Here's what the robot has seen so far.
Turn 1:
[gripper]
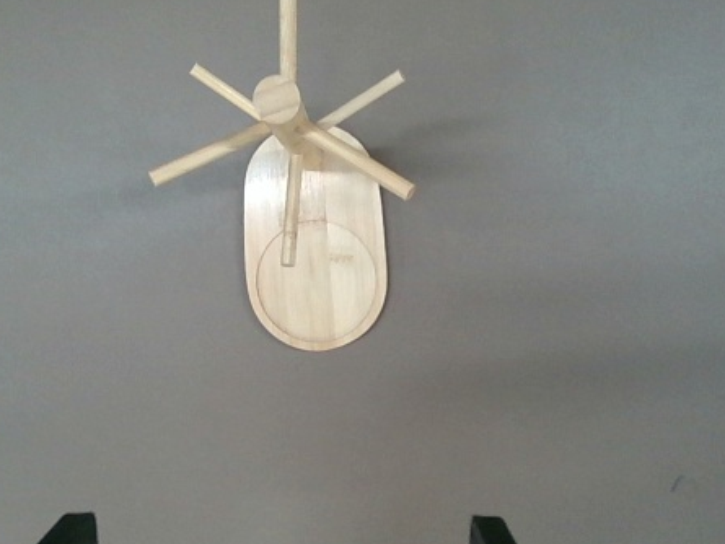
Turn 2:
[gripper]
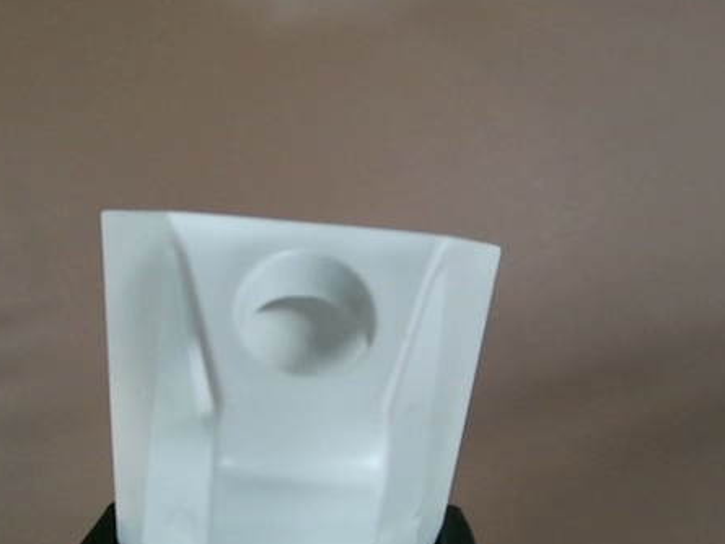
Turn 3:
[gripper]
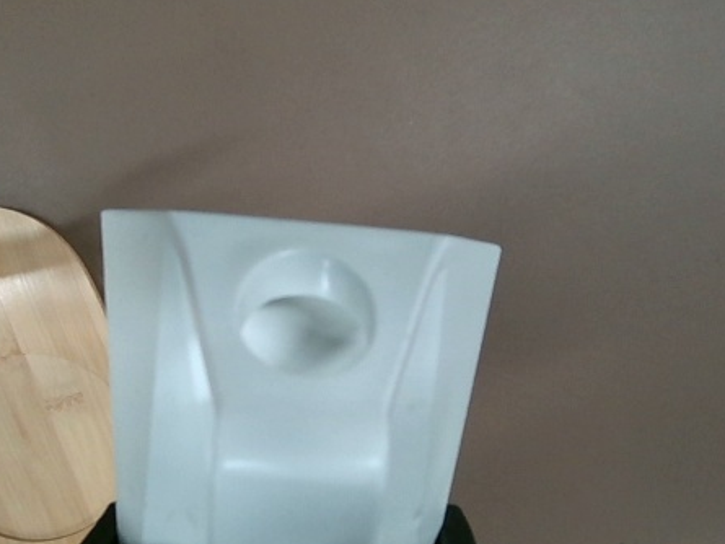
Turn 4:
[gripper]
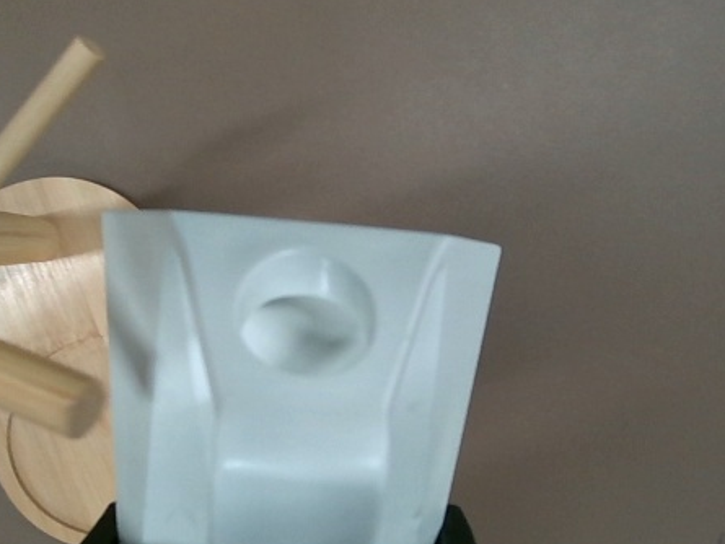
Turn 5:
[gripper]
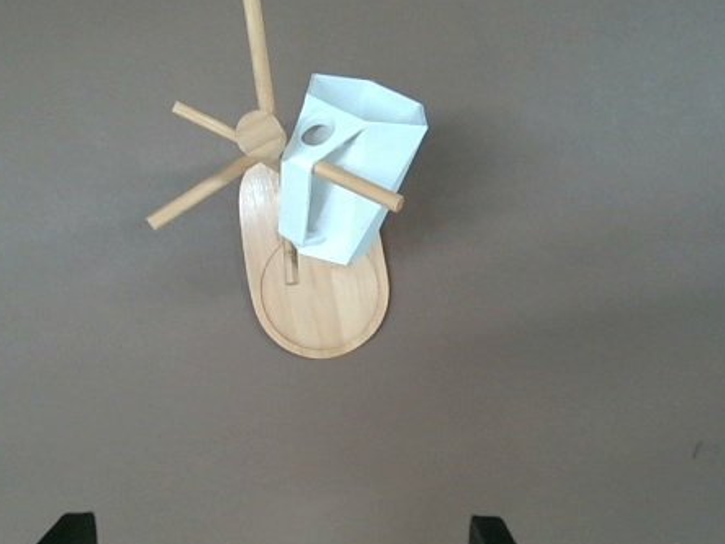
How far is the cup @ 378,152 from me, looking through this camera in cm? 37.6
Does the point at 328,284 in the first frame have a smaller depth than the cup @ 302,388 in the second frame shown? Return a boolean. false
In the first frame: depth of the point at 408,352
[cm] 63.3
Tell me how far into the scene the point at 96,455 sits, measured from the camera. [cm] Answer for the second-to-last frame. 34.9
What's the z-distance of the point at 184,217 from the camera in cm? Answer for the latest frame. 62.7
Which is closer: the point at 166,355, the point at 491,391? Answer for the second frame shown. point at 166,355
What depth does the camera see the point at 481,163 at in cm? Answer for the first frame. 62.3
